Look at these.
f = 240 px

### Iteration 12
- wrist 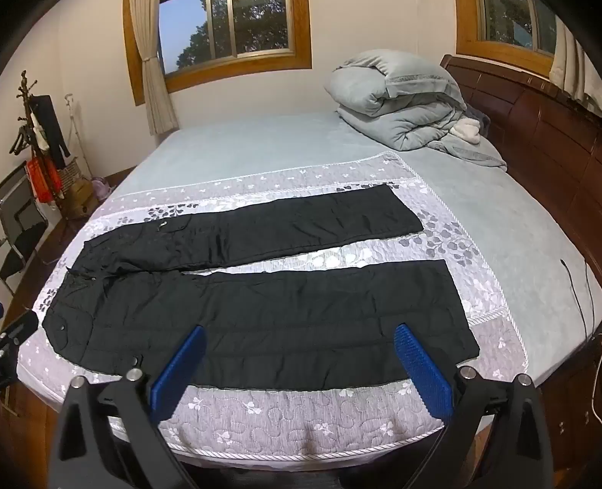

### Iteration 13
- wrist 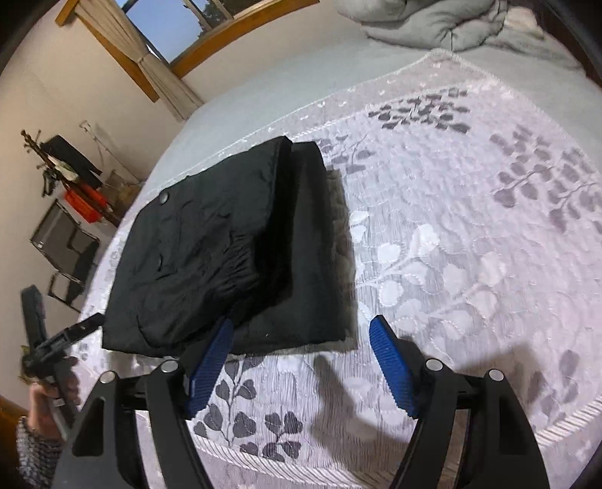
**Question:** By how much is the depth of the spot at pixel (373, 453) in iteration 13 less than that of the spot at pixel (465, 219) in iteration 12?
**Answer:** 41.2 cm

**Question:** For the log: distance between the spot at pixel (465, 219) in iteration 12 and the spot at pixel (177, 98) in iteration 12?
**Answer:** 233.0 cm

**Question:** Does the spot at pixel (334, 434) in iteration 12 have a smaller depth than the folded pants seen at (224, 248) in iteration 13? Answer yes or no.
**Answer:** no

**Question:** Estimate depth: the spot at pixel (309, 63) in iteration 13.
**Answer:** 81.3 cm

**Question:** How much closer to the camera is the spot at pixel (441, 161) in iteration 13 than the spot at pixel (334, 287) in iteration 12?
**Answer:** 17.2 cm

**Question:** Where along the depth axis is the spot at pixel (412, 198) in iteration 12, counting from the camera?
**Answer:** 59.9 cm

